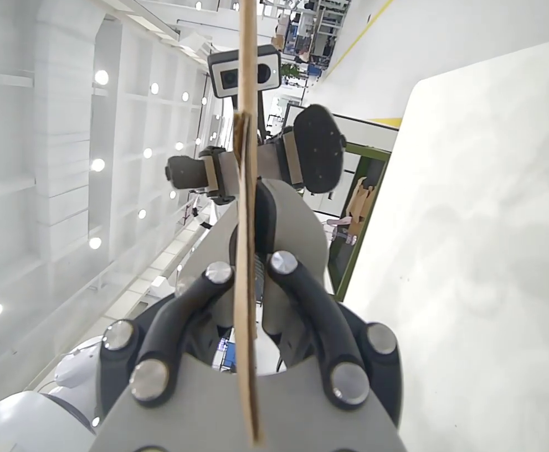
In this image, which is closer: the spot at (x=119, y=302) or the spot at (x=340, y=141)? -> The spot at (x=340, y=141) is the nearer one.
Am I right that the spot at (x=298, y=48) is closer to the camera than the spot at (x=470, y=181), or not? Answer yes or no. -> no
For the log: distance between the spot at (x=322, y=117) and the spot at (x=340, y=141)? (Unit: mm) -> I'd say 18 mm.
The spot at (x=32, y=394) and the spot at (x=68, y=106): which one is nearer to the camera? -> The spot at (x=32, y=394), I think.
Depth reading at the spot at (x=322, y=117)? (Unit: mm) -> Approximately 149 mm.
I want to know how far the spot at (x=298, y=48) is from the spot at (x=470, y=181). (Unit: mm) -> The distance is about 6071 mm.
